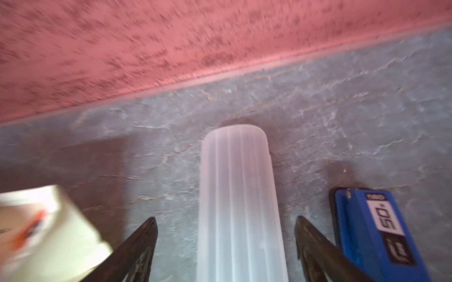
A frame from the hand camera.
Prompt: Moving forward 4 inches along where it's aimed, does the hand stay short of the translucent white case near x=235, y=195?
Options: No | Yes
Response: No

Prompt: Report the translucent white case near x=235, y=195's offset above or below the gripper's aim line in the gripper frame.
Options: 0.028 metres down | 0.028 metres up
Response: 0.028 metres down

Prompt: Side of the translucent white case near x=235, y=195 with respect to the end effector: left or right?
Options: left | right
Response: right

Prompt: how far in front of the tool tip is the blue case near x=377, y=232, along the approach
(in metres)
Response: 0.005 metres

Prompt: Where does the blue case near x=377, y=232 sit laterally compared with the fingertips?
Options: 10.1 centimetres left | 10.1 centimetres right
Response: 10.1 centimetres right

